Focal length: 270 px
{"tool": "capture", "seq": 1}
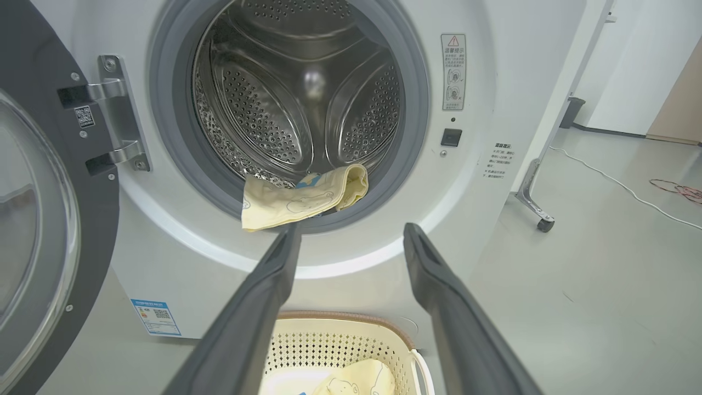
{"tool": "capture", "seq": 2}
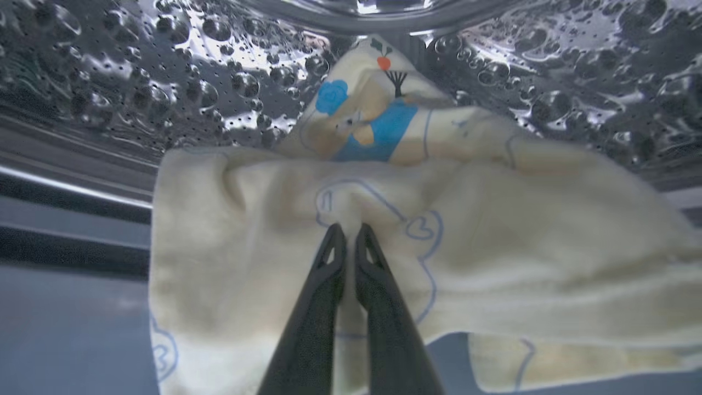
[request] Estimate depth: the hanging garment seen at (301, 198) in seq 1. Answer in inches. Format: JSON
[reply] {"result_in": 16.7}
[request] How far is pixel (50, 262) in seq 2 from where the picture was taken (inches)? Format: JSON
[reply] {"result_in": 4.1}
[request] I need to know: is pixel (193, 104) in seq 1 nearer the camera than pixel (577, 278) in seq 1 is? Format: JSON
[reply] {"result": true}
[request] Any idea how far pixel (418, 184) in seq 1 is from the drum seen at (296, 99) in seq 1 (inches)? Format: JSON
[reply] {"result_in": 8.9}
